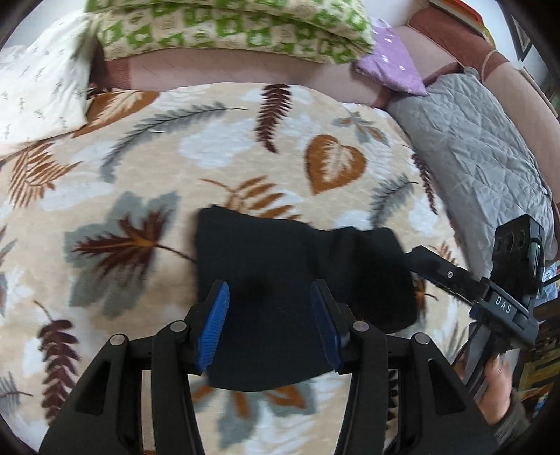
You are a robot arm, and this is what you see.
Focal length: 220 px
Prompt: Tell me which of the spot at (148,92) and the spot at (151,196) is more distant from the lens.
[A] the spot at (148,92)
[B] the spot at (151,196)
Response: A

Prompt: Depth check: is the spot at (444,306) in front of the spot at (337,74) from the camera's point of view?
[A] Yes
[B] No
Response: A

Prompt: Could you work out the distance between the spot at (337,74) and the spot at (408,127)?
[A] 0.252 m
[B] 0.500 m
Response: A

Prompt: Measure the straight-line distance from the spot at (151,196) to the spot at (433,99).
[A] 0.707 m
[B] 0.379 m
[C] 1.320 m
Response: A

Prompt: How far into the scene is the spot at (433,99), counting from the camera?
[A] 0.390 m
[B] 0.595 m
[C] 0.256 m
Response: A

